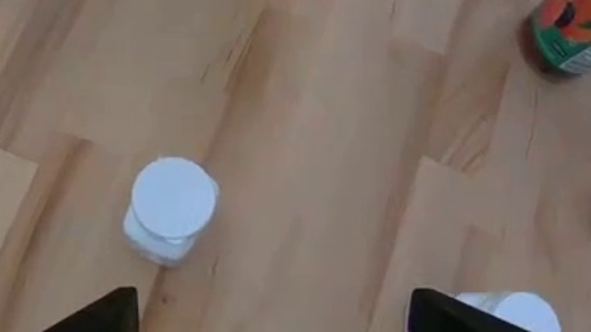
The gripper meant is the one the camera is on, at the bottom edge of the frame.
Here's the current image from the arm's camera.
Measured along the approach axis, the fingertips are short of the green-and-orange labelled bottle located at (590, 16) by 0.257 m.
Relative to where the jaws point in the wrist view, the green-and-orange labelled bottle located at (590, 16) is 0.071 m up.
The off-center distance of the green-and-orange labelled bottle located at (590, 16) from the gripper centerline is 0.216 m right.
